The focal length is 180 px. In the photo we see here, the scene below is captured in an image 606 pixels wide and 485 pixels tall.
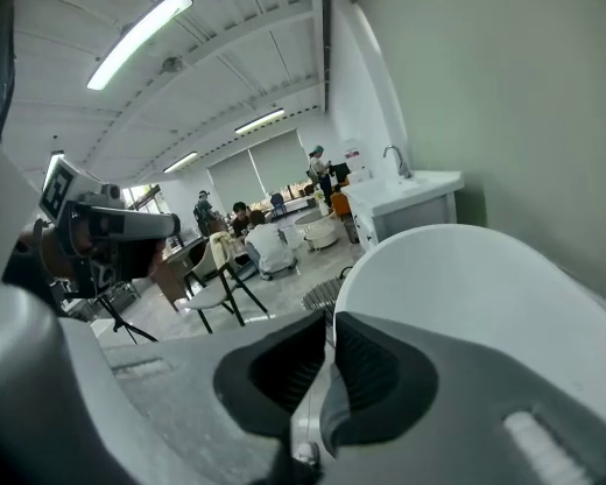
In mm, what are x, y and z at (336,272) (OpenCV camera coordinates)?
(357, 328, 1895)

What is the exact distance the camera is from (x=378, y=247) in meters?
0.640

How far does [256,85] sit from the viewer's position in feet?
8.727

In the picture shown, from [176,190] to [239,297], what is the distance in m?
5.471

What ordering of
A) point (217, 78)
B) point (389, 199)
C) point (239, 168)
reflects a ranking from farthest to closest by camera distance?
point (239, 168) → point (217, 78) → point (389, 199)

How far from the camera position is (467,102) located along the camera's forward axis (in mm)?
481

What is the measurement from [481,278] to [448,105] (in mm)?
946

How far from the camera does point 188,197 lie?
5.523 m

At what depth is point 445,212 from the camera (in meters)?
0.748

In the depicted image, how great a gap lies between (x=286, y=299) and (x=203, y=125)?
4.330 metres

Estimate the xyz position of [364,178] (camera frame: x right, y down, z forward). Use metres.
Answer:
(0.886, -0.929, 2.373)

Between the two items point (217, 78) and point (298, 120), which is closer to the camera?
point (217, 78)

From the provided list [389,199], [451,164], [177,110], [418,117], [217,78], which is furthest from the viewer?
[177,110]

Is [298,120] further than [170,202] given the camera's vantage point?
No

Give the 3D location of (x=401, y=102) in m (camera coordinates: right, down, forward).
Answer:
(0.793, -1.167, 1.063)

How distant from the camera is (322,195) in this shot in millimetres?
2289

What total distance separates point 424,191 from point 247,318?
181.8 cm

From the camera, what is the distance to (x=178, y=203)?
5.594 meters

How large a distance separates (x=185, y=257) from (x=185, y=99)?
8.650ft

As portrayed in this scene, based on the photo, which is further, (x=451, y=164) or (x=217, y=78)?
(x=217, y=78)

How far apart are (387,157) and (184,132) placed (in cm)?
447.0

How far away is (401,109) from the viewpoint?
3.652 feet

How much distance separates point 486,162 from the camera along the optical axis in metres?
0.539
